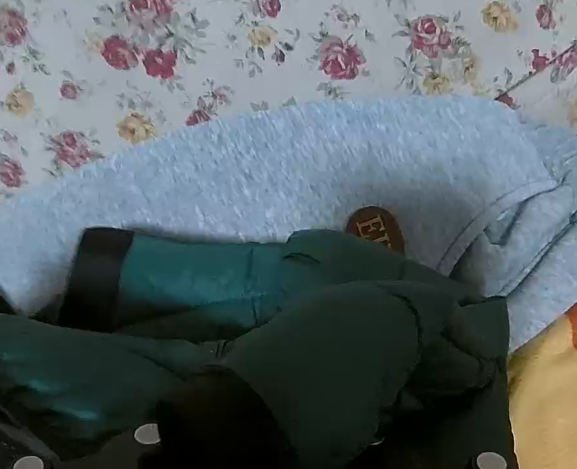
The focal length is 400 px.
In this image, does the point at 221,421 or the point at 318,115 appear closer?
the point at 221,421

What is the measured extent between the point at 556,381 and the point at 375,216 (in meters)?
0.134

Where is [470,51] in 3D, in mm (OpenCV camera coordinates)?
(122, -121, 227)

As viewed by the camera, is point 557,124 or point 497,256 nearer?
point 497,256

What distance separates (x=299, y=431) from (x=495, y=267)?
15.2 cm

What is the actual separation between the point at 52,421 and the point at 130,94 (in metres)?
0.206

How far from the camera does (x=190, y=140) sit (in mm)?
234

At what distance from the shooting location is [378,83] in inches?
9.34

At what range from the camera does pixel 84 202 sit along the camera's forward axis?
0.231 m

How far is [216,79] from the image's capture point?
23.8 centimetres

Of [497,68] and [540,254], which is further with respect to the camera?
[497,68]

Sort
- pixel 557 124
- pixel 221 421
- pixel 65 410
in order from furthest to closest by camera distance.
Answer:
pixel 557 124 > pixel 65 410 > pixel 221 421

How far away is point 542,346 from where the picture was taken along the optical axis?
0.177 m

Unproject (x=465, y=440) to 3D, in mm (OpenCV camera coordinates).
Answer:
(47, 52, 86)

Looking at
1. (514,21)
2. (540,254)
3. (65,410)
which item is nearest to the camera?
(65,410)

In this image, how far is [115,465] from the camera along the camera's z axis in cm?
6.5

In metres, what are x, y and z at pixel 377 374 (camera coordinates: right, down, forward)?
(0.020, 0.030, 0.082)

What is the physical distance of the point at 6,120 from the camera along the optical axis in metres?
0.242

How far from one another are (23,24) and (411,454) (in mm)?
324

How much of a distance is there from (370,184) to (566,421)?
0.551 ft

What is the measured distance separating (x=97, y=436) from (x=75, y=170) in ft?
0.595

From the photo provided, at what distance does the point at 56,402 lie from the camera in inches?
4.49

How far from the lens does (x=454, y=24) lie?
0.222m
